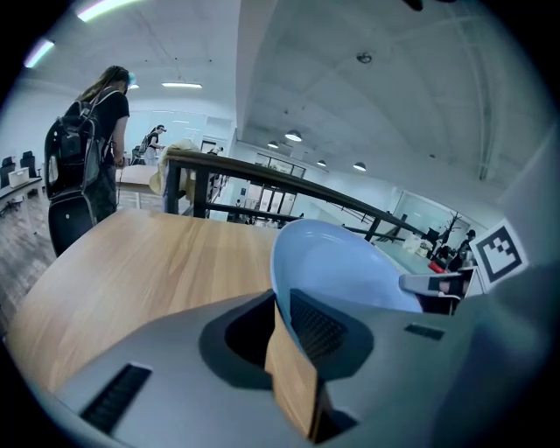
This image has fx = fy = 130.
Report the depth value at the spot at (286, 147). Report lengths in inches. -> It's 233.9 in away.
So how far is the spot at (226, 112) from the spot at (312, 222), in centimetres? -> Roughly 514.6 cm in a straight line.
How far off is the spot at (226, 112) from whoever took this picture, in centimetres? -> It's about 332.9 cm away.
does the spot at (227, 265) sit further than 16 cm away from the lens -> Yes.
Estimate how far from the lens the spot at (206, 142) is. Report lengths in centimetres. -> That's 378.1 cm.
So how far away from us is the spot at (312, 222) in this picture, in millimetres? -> It's roughly 193 mm from the lens.
